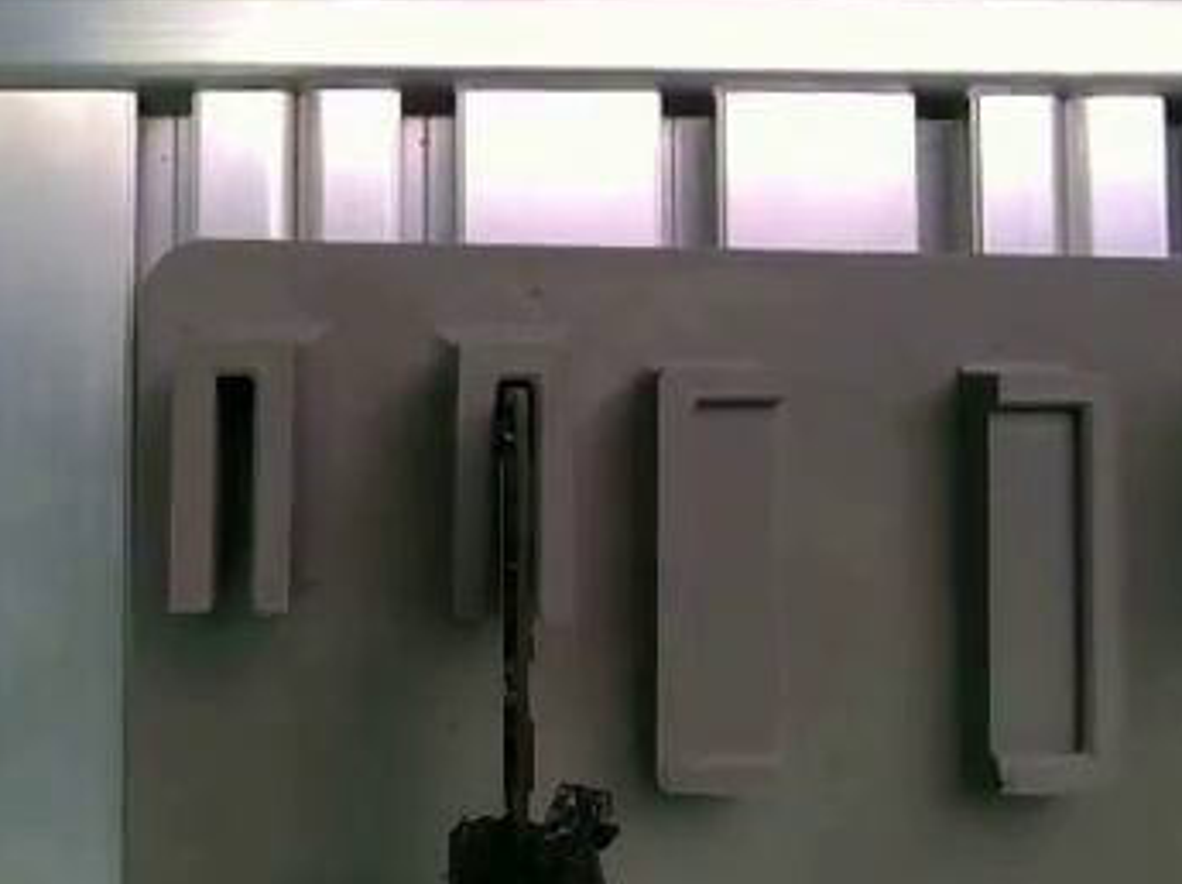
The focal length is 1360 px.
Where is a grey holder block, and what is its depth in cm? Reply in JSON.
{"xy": [1039, 453], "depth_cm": 19.0}
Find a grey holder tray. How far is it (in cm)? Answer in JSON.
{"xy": [1039, 645], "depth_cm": 18.8}
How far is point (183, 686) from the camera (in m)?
0.20
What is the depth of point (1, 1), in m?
0.20
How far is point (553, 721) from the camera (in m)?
0.20
